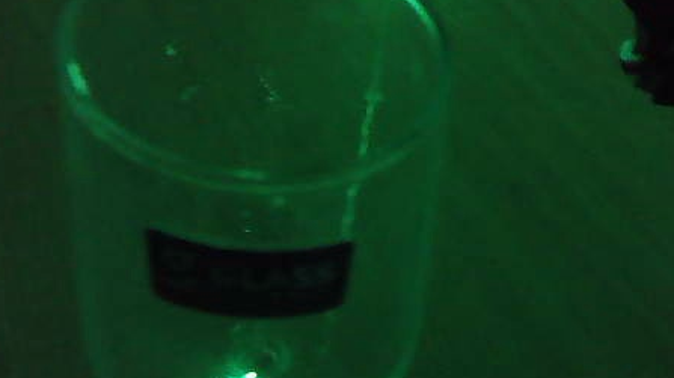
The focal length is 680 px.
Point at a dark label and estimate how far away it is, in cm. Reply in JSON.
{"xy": [234, 282], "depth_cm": 9.5}
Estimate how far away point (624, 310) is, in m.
0.347
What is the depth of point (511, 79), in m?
0.443
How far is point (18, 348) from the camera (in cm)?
29.2
